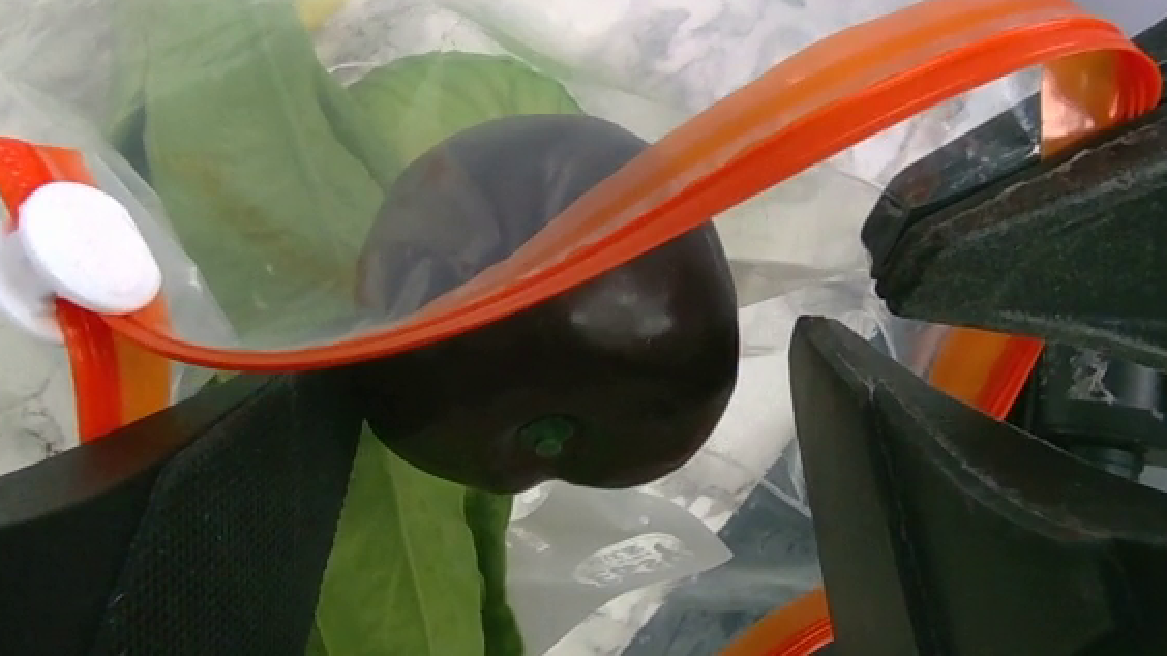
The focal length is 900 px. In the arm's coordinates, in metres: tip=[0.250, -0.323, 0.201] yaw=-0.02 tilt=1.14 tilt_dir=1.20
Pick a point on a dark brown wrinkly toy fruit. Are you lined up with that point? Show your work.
Dark brown wrinkly toy fruit: at (574, 394)
Going straight down, the gripper lands at: (579, 335)
Gap right in the picture ≈ -0.018 m
Gap up in the picture ≈ -0.008 m
Picture right, in the arm's axes = (cos(yaw), sin(yaw)) = (cos(-0.02), sin(-0.02)) = (1.000, -0.020)
Picture up, in the arm's axes = (-sin(yaw), cos(yaw)) = (0.020, 1.000)
Move = gap right × picture right + gap up × picture up = -0.018 × (1.000, -0.020) + (-0.008) × (0.020, 1.000) = (-0.018, -0.008) m
Goal = tip + move = (0.250, -0.323) + (-0.018, -0.008) = (0.232, -0.331) m
Distance to move = √((-0.018)² + (-0.008)²) = 0.01970 m
Lined up (within 0.02 m)? 0.01970 < 0.02, so yes
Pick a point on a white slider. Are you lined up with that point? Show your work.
White slider: at (75, 253)
Going straight down, the gripper lands at: (579, 335)
Gap right in the picture ≈ -0.074 m
Gap up in the picture ≈ 0.008 m
Picture right, in the arm's axes = (cos(yaw), sin(yaw)) = (cos(-0.02), sin(-0.02)) = (1.000, -0.020)
Picture up, in the arm's axes = (-sin(yaw), cos(yaw)) = (0.020, 1.000)
Move = gap right × picture right + gap up × picture up = -0.074 × (1.000, -0.020) + 0.008 × (0.020, 1.000) = (-0.074, 0.009) m
Goal = tip + move = (0.250, -0.323) + (-0.074, 0.009) = (0.176, -0.314) m
Distance to move = √((-0.074)² + 0.009²) = 0.075 m
Lined up (within 0.02 m)? 0.075 ≥ 0.02, so no
